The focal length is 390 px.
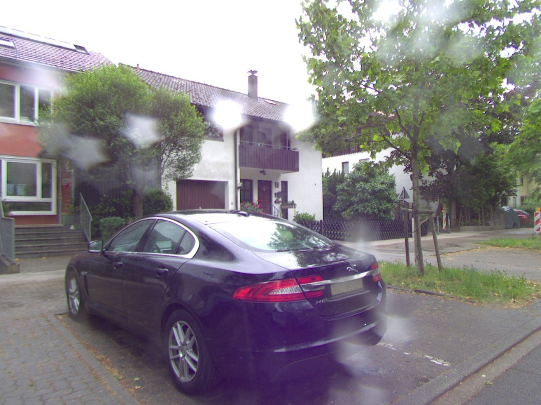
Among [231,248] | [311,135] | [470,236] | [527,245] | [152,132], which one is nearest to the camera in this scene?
[231,248]

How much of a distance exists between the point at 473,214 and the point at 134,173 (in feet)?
77.7

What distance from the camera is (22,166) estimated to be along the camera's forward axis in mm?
14428

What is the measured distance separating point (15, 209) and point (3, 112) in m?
6.04

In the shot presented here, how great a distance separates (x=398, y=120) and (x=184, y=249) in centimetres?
710

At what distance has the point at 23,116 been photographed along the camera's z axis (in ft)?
48.1

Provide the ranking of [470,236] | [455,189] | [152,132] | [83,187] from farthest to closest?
[455,189], [470,236], [83,187], [152,132]

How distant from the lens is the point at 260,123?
65.6 feet

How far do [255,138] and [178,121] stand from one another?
7.80 metres

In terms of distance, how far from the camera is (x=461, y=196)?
936 inches

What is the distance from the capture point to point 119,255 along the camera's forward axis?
183 inches

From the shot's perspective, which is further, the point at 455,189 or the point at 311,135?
the point at 455,189

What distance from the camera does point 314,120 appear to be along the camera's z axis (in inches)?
322

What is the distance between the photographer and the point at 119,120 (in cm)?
1042

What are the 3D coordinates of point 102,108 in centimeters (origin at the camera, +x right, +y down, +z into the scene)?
(-446, -239, 1035)

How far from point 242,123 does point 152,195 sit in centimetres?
548

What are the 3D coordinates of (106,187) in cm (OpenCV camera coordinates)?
(-585, -53, 1395)

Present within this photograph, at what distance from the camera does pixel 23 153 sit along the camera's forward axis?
14.5m

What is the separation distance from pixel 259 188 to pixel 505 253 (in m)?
11.4

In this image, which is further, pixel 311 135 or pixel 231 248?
pixel 311 135

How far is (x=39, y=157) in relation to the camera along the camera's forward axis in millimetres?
14801

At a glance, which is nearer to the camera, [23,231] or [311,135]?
[311,135]

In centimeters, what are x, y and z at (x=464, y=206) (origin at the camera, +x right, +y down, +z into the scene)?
(1247, 23, 2457)
